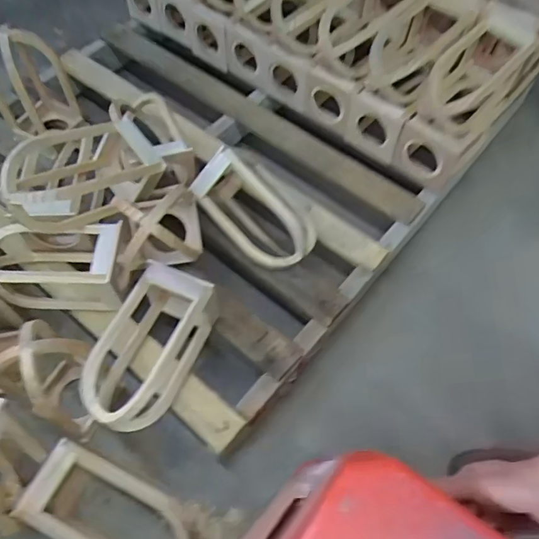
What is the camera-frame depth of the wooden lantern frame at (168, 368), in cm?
79.8
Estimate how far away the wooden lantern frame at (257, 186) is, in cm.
96.1
